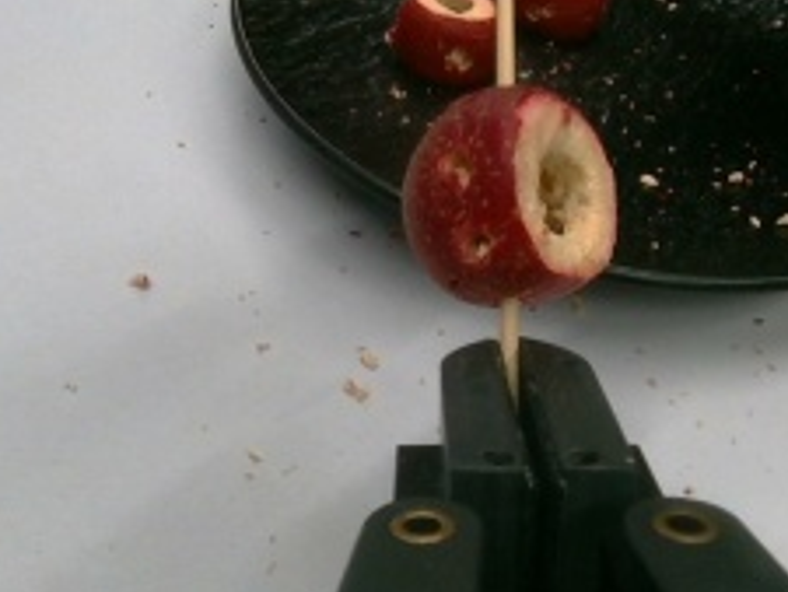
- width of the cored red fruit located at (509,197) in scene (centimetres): 2.4
